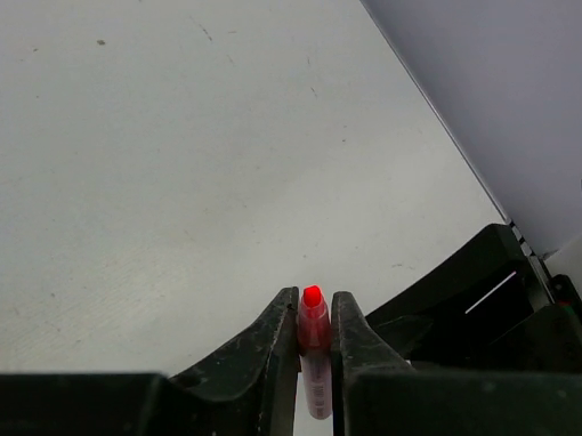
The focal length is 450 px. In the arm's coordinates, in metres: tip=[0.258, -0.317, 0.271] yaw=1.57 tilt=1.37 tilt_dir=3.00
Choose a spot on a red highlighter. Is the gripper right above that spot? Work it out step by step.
Red highlighter: pixel (313, 320)
Going straight down, the gripper lands at: (147, 391)
Gap right in the picture: about -0.008 m (as if seen from straight overhead; perspective puts the point's pixel right of the landing spot)
Gap up in the picture: about -0.010 m (as if seen from straight overhead; perspective puts the point's pixel above the landing spot)
Picture right, in the arm's axes = (cos(yaw), sin(yaw)) = (cos(1.57), sin(1.57)) = (0.001, 1.000)
Picture up, in the arm's axes = (-sin(yaw), cos(yaw)) = (-1.000, 0.001)
Move = gap right * picture right + gap up * picture up = -0.008 * (0.001, 1.000) + (-0.010) * (-1.000, 0.001) = (0.010, -0.008) m
Goal = tip + move = (0.258, -0.317) + (0.010, -0.008) = (0.268, -0.325) m
Length of the move = sqrt(0.010^2 + (-0.008)^2) = 0.013 m
Lined up (within 0.02 m)? 0.013 < 0.02, so yes
